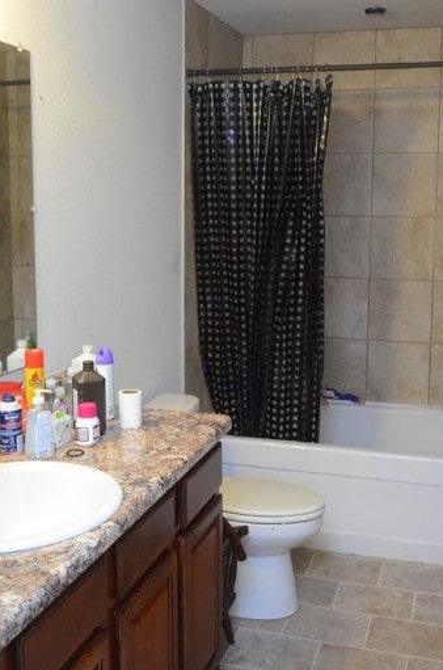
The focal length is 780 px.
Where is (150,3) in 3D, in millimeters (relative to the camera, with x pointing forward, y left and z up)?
(2841, 265, 1230)

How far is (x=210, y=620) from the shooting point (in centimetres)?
225

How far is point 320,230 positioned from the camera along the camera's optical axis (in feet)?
10.7

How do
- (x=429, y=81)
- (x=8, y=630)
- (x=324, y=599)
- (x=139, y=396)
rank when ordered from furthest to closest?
(x=429, y=81) → (x=324, y=599) → (x=139, y=396) → (x=8, y=630)

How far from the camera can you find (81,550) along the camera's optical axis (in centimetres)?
143

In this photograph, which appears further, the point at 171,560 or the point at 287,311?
the point at 287,311

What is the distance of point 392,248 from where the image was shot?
4.00 metres

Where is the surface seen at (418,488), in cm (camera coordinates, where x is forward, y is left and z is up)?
(316, -79, -61)

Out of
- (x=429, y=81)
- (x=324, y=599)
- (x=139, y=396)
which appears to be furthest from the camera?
(x=429, y=81)

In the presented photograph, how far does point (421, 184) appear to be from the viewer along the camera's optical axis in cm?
391

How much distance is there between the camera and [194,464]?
203cm

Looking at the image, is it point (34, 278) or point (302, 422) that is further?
point (302, 422)

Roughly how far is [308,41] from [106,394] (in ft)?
8.34

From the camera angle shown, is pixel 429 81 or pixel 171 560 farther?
pixel 429 81

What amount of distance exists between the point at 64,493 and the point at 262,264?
1785 mm

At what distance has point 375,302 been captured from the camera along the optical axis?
4.06 metres

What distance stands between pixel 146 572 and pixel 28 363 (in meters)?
0.61

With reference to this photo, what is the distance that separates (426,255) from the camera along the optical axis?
13.0ft

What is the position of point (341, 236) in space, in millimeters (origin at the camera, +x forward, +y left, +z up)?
(4076, -631, 518)

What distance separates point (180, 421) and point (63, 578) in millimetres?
890

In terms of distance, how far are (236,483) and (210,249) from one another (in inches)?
41.1

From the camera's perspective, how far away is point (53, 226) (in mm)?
2288

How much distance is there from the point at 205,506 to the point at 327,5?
2.23 m
